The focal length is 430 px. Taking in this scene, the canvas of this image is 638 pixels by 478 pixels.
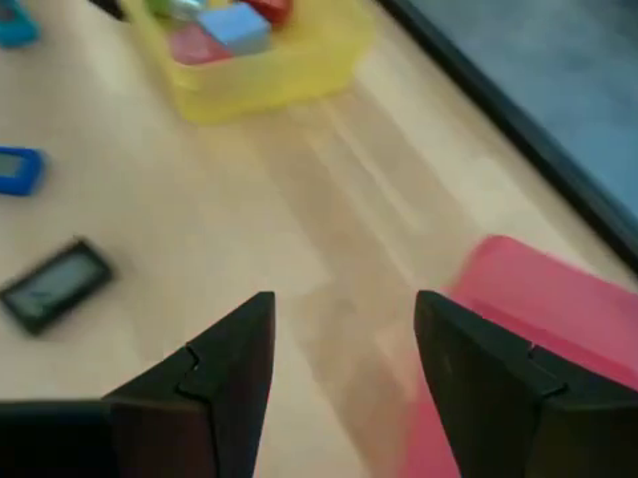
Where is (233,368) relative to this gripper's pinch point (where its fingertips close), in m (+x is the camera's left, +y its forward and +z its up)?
(0.022, -0.042, -0.002)

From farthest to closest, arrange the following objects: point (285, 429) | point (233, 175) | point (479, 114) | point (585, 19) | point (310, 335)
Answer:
point (585, 19)
point (479, 114)
point (233, 175)
point (310, 335)
point (285, 429)

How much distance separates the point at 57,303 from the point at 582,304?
0.345m

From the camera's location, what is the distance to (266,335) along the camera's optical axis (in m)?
0.089

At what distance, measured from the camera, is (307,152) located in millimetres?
378

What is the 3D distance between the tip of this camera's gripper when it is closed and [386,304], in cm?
21.4

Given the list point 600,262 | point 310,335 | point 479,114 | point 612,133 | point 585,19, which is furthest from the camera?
point 585,19

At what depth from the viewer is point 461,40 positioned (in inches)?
80.43

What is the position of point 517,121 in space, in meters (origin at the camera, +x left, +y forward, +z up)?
(-0.196, 0.429, 0.116)

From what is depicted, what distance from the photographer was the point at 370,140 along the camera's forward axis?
399mm

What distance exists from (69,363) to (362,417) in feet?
0.600

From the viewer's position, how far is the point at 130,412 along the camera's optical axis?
38mm

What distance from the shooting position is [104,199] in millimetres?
317

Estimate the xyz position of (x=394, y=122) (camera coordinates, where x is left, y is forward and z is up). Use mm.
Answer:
(-72, 418, 112)

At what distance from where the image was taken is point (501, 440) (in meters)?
0.069

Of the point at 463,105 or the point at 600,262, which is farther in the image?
the point at 463,105

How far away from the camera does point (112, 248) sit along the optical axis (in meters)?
0.298

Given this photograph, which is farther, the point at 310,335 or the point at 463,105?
the point at 463,105

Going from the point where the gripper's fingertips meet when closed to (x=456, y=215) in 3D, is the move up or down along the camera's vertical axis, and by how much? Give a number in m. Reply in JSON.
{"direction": "up", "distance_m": 0.038}

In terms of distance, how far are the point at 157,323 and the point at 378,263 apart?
0.539 feet

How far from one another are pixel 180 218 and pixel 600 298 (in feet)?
0.975

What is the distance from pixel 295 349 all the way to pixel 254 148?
0.579ft

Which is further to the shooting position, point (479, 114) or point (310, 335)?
point (479, 114)

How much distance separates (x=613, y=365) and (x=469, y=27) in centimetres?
218.2

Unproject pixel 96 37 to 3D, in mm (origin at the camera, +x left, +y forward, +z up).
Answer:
(211, 401, 191)

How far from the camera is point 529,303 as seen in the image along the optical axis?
12.57 inches

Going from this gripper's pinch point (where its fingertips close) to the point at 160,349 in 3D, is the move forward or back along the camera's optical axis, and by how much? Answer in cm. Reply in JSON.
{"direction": "forward", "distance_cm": 16.2}
